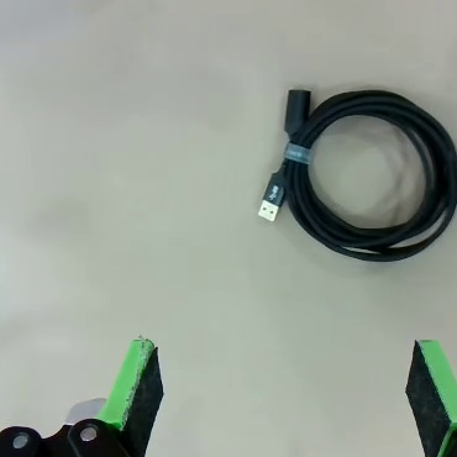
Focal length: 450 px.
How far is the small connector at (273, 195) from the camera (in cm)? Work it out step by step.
Real size ≈ 3.3 cm
Edges: (265, 218), (282, 175)
Size in the image = √((282 − 265)² + (218 − 175)²) = 46 px
Distance = focal length × real size / size in the image = 450 × 3.3 / 46 = 32.3 cm
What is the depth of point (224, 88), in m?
0.33
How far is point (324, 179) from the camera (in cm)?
32.5
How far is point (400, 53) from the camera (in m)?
0.30
